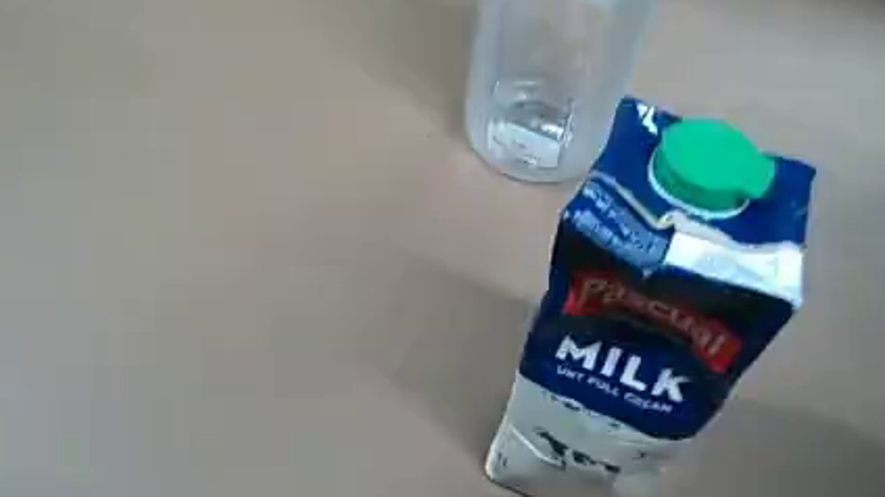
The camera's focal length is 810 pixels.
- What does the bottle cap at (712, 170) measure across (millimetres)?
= 33
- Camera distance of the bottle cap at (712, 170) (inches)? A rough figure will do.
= 9
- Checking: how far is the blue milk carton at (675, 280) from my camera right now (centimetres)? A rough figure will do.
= 22
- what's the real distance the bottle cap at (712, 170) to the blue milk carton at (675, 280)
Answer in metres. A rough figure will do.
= 0.04
